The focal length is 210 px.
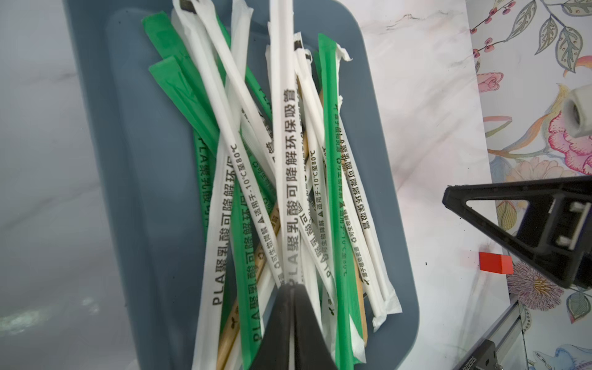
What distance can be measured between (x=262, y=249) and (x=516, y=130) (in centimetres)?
66.7

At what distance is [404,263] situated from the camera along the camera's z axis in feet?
0.59

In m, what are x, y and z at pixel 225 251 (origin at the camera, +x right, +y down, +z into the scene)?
(-0.037, 0.035, 0.112)

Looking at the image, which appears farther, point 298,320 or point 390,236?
point 390,236

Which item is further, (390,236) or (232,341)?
(390,236)

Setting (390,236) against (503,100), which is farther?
(503,100)

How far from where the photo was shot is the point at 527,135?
471mm

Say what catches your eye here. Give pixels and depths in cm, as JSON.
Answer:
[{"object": "small red block", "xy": [495, 262], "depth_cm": 35.6}, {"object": "white printed straw", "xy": [288, 159], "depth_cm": 12.7}]

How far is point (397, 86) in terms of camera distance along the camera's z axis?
28.3 cm

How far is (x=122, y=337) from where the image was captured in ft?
0.34

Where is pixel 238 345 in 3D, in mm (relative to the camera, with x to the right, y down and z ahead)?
(-30, 85, 114)

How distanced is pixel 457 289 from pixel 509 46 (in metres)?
0.56

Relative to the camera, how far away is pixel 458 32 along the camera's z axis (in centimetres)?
45.6

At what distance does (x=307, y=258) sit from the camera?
12.8cm

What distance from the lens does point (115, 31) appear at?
0.12 meters

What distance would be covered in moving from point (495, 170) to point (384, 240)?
0.54 metres

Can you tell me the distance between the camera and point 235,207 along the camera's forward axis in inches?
4.61

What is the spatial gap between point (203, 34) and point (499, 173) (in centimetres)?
68.4
